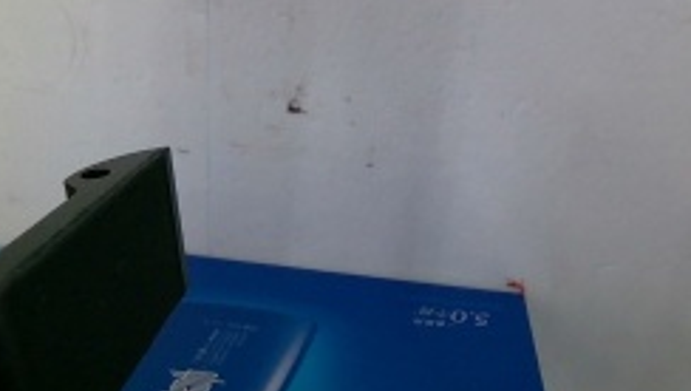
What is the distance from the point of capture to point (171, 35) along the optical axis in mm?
280

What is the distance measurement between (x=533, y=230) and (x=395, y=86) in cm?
9.4

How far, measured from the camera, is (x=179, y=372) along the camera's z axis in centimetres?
22.8

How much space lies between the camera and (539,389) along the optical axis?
0.227 metres

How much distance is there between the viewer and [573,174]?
0.893 ft

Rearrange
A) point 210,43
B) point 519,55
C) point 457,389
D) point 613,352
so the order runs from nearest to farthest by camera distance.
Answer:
point 457,389 → point 519,55 → point 210,43 → point 613,352

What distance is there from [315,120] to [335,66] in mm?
27

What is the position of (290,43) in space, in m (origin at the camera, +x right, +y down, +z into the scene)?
(-0.024, -0.067, 0.272)

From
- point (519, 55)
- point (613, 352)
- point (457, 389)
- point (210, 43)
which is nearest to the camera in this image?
point (457, 389)

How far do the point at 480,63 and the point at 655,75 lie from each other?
0.077 m

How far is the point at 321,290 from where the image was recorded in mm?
288

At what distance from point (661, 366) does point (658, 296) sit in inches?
1.59

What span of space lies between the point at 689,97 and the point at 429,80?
0.379 feet

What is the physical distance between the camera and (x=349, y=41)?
0.268 meters

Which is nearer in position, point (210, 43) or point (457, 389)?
point (457, 389)

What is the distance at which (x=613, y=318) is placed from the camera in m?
0.294

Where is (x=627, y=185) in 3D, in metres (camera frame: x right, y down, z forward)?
(0.130, -0.004, 0.270)

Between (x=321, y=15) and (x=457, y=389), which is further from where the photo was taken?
(x=321, y=15)

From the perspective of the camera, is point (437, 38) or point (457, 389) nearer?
point (457, 389)

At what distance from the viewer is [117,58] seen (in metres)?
0.288

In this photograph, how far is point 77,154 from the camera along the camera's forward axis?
0.307m

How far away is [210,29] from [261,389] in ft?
0.504

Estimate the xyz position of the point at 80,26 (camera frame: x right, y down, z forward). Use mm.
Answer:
(-117, -76, 286)
